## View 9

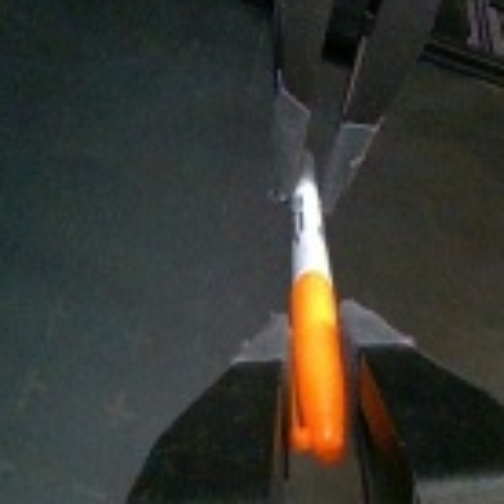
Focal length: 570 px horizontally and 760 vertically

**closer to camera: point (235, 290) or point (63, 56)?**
Point (235, 290).

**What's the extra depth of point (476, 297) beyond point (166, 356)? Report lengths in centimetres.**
About 7.4 centimetres.

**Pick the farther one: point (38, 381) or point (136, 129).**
Point (136, 129).

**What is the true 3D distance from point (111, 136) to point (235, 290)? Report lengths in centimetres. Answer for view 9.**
About 14.7 centimetres.

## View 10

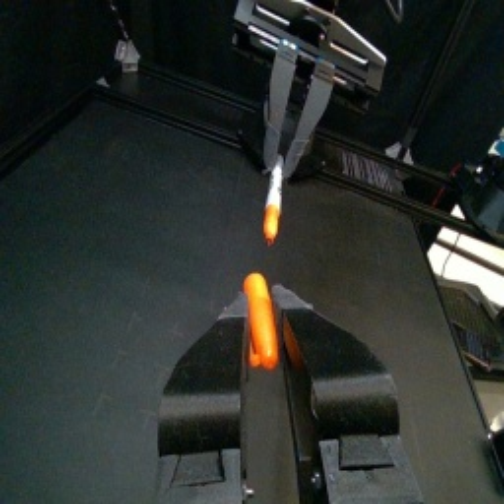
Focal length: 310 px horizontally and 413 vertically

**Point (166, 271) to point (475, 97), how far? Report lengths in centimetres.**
About 79.6 centimetres.

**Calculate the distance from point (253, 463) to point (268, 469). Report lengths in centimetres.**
About 1.7 centimetres.

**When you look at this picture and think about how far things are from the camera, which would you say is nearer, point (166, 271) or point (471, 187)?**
Point (166, 271).

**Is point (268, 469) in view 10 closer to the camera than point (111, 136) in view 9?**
Yes.

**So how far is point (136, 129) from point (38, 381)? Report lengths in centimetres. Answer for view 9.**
About 18.8 centimetres.

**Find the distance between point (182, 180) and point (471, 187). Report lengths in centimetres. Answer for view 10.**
About 71.4 centimetres.

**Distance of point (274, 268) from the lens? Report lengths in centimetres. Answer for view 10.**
About 49.1 centimetres.

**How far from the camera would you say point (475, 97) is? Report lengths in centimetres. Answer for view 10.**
About 74.3 centimetres.

